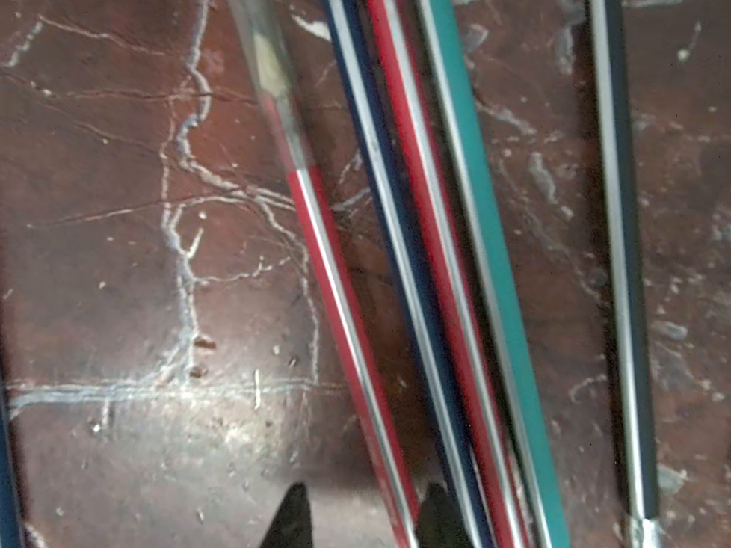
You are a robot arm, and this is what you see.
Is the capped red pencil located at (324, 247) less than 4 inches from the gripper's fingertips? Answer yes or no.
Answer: yes
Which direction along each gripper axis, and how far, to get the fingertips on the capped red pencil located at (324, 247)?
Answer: 0.4 inches left, then 1.4 inches up, then 1.3 inches forward
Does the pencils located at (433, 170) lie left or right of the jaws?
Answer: right
